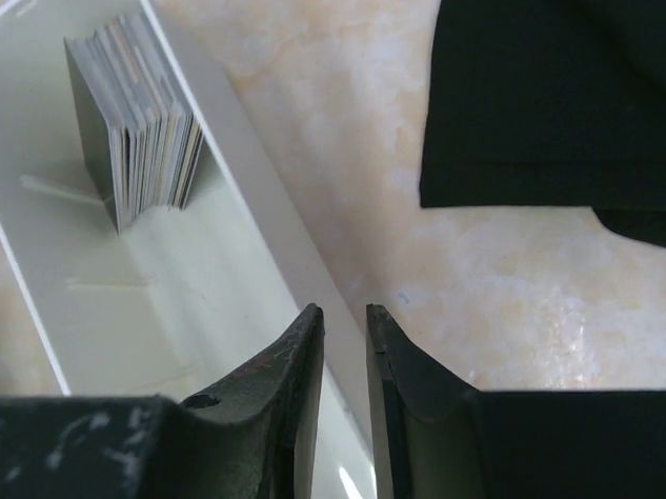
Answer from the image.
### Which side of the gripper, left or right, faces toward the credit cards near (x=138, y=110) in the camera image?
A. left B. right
A. left

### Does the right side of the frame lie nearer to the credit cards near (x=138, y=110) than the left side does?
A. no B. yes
A. no

